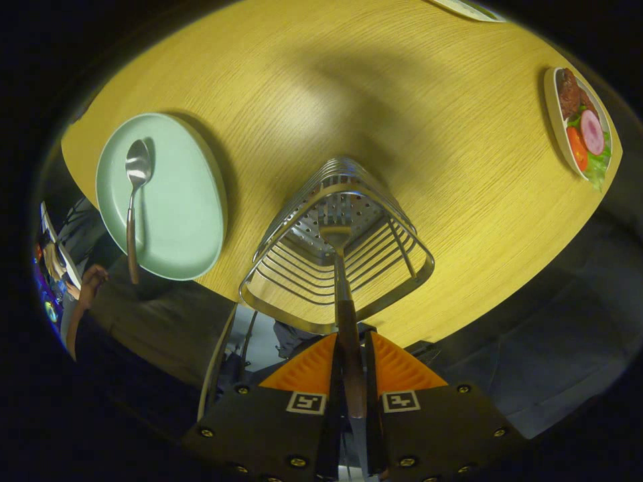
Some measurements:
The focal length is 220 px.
Tell which is farther away: the pale green oval plate near (183, 201) or the point at (295, 146). Answer in a sentence. -> It's the pale green oval plate near (183, 201).
The pale green oval plate near (183, 201) and the point at (295, 146): distance? A rough figure will do. Tell me briefly. -> Around 0.13 m, point to point.
What distance is the point at (495, 240) from the camera at? A rough figure will do. Answer in a sentence. -> That's 0.19 m.
Compute the depth of the point at (264, 320) in camera coordinates. A rough figure will do. Tell me briefly. -> Maybe 1.25 m.
Which is the closer of the two, the point at (397, 400) or the point at (207, 367)? Tell me briefly. -> Going with the point at (397, 400).
What depth does the camera see the point at (215, 128) at? A rough figure will do. Tell me briefly. -> 0.15 m.
In this picture, how far from the camera is the point at (500, 375)? A rough figure will do. Tell me briefly. -> Around 0.33 m.
Quick check: how far is the point at (207, 367) from the point at (397, 400)? A rough figure will do. Answer in a sentence. -> That's roughly 0.36 m.
